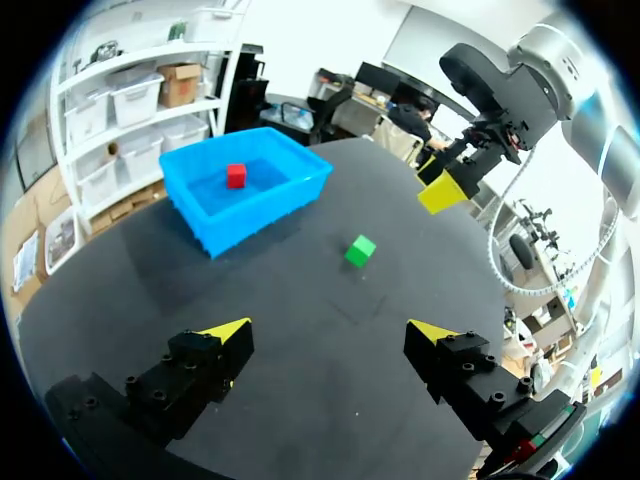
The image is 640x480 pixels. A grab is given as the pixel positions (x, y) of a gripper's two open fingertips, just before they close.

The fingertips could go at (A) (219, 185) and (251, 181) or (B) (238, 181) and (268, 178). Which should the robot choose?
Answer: A

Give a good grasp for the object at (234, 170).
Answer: [[220, 182], [249, 180]]

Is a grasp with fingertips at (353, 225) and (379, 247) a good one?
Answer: No

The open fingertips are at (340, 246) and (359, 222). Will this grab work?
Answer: No

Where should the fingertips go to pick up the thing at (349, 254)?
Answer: [[345, 244], [371, 264]]

